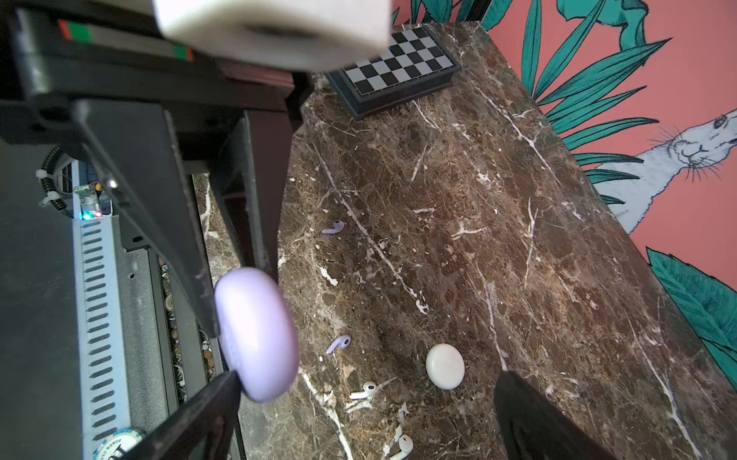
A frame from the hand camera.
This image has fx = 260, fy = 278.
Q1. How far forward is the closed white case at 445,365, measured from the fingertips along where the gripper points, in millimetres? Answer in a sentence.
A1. The closed white case at 445,365 lies ahead of the gripper tips, along the gripper axis, by 161 millimetres.

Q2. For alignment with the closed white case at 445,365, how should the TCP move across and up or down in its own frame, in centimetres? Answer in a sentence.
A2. The alignment correction needed for the closed white case at 445,365 in the gripper's own frame is 9.9 centimetres right and 19.2 centimetres down.

